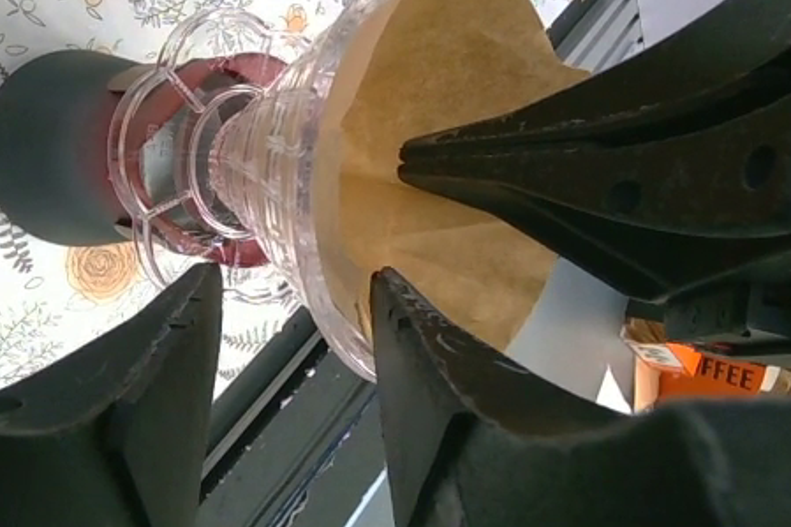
Input: How much more must the gripper move forward for its fingers to be level with the tan paper coffee filter?
Output: Approximately 2.8 inches.
Input: Should the end effector go left or right so it's aligned with the tan paper coffee filter?
Output: Confirmed: right.
